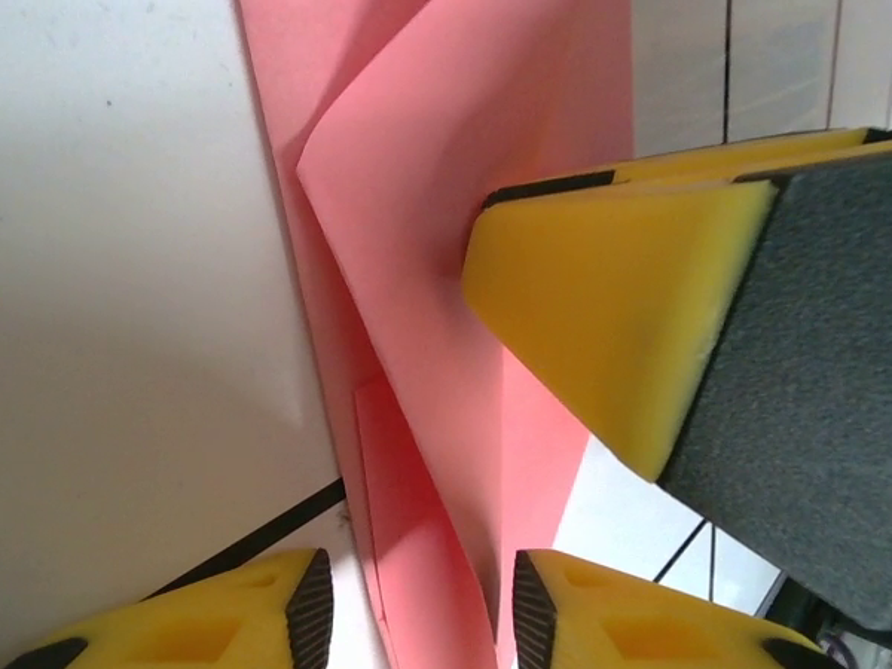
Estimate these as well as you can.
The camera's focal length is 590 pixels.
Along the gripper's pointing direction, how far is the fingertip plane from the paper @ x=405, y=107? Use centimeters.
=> 2.7 cm
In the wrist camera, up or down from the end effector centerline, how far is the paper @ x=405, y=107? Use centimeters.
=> 6.7 cm up
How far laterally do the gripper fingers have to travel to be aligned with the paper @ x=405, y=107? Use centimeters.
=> 0.3 cm to the left
